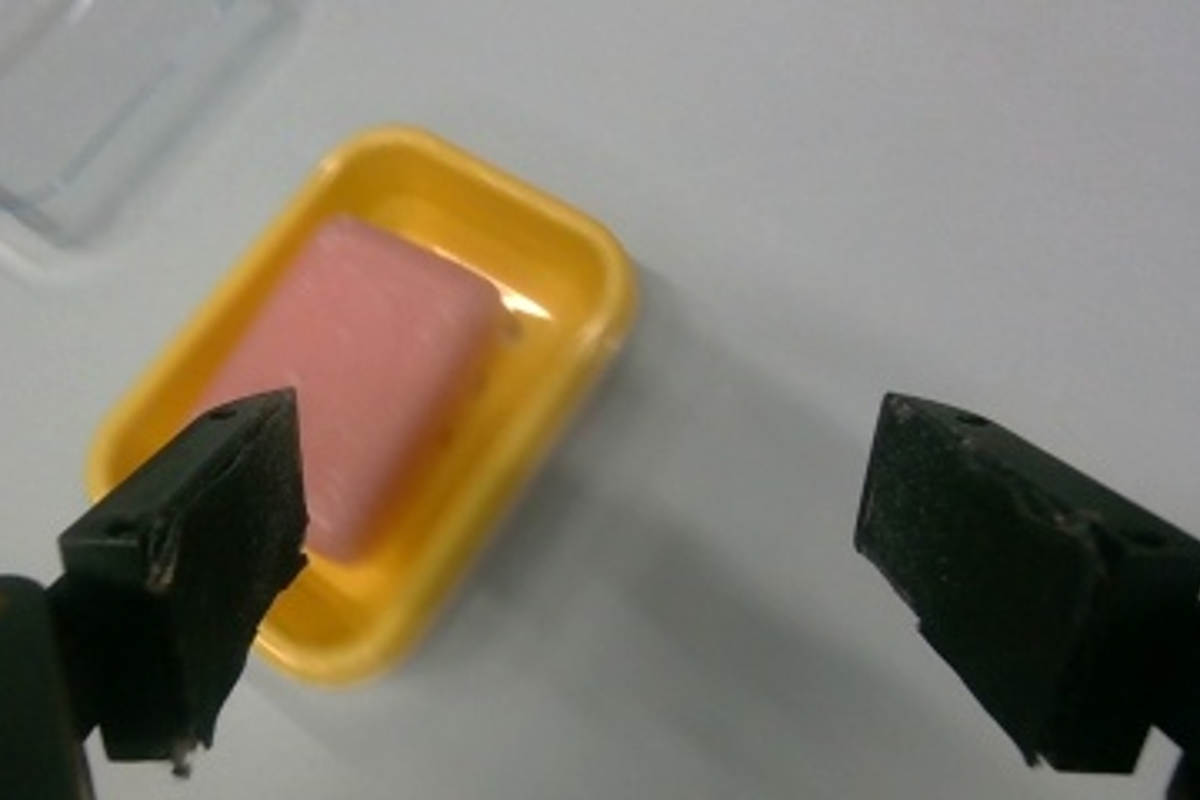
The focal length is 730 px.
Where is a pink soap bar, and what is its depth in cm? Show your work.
Location: (371, 331)
Edge pixels: (253, 321), (427, 433)
Apparent span = sqrt((427 - 253)**2 + (433 - 321)**2) = 207 px
Physical span ~ 5.2 cm
Depth = focal length * physical span / apparent span = 730 * 5.2 / 207 = 18.3 cm
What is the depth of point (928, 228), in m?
0.217
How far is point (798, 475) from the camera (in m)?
0.197
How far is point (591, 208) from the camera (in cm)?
22.8
